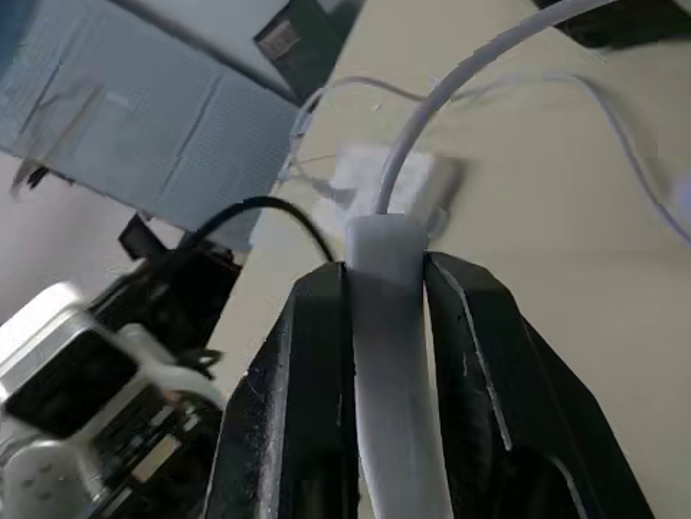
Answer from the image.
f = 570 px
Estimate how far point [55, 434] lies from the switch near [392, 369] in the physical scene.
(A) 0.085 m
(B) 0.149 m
B
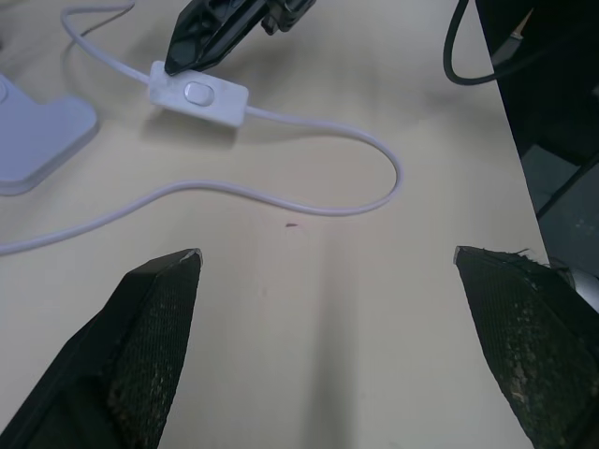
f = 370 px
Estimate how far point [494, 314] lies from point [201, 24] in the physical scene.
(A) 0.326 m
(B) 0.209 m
B
